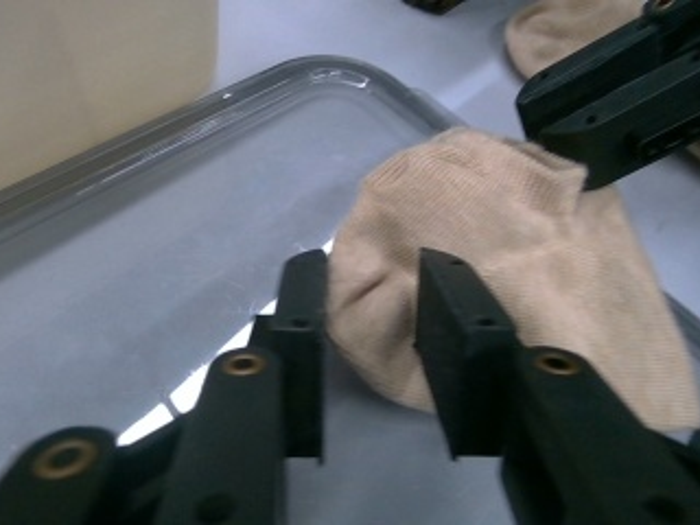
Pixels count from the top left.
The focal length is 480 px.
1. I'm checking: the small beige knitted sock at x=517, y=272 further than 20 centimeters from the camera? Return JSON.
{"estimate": false}
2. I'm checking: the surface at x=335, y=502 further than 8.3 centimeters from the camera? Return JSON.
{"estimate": true}
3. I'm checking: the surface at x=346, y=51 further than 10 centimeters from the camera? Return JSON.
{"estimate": true}
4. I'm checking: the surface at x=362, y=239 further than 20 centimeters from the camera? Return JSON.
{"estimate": false}
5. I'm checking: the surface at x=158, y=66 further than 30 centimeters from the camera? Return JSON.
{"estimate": false}
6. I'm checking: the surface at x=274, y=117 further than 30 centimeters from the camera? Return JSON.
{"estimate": false}
